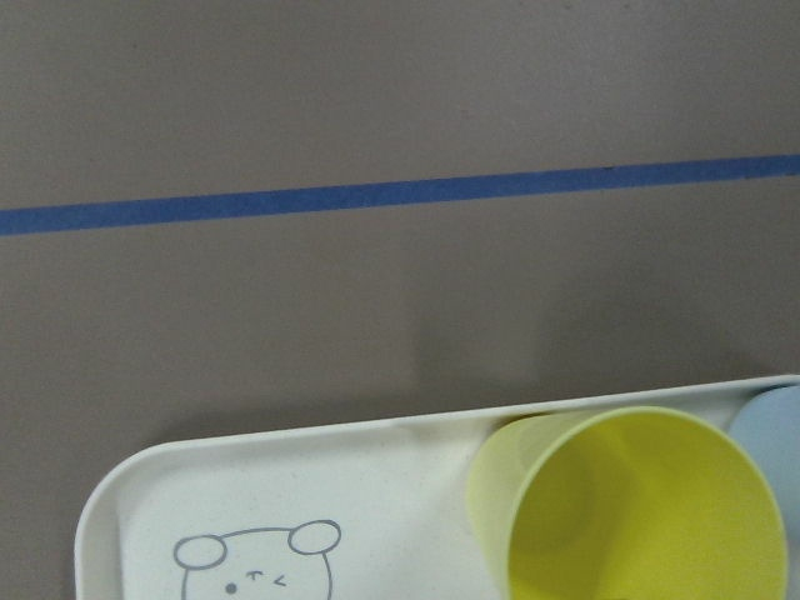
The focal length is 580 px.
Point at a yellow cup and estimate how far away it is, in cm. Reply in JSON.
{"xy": [638, 503], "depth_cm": 20.9}
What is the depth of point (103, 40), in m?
0.232
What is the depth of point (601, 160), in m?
0.251
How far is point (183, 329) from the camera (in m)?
0.222
